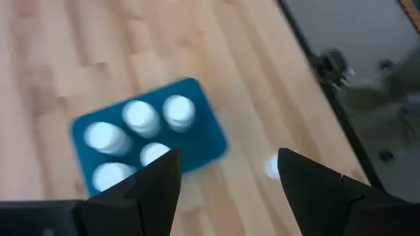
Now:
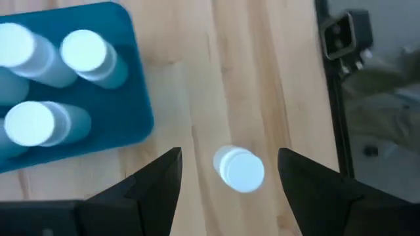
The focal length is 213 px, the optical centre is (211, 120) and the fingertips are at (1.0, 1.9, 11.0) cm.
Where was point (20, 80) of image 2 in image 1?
[128, 136]
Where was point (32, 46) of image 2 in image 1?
[148, 112]
